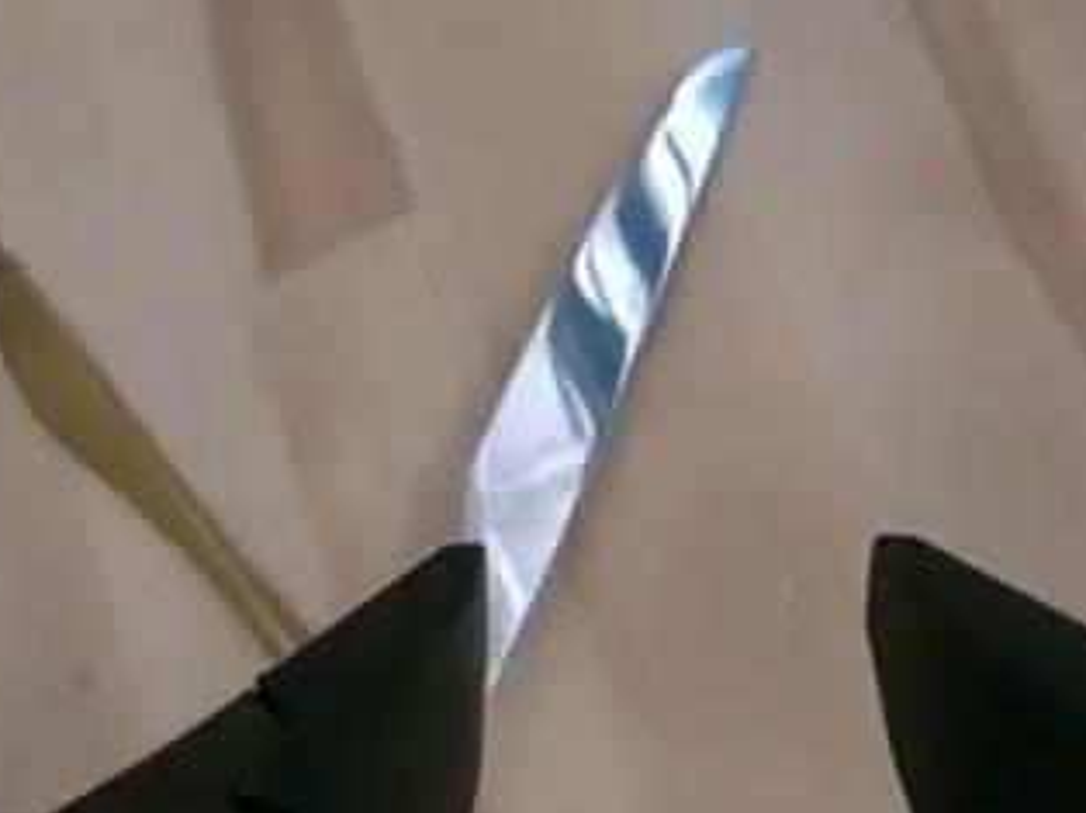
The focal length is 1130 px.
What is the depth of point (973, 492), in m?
0.161
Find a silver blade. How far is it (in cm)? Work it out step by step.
Pixel: (544, 434)
Opposite edges: (534, 329), (632, 373)
Apparent size = sqrt((632 - 534)^2 + (373 - 329)^2) = 107 px
True size ≈ 1.7 cm
Depth = focal length * true size / apparent size = 1130 * 1.7 / 107 = 18.0 cm
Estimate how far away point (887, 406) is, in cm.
16.5
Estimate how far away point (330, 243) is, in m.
0.193
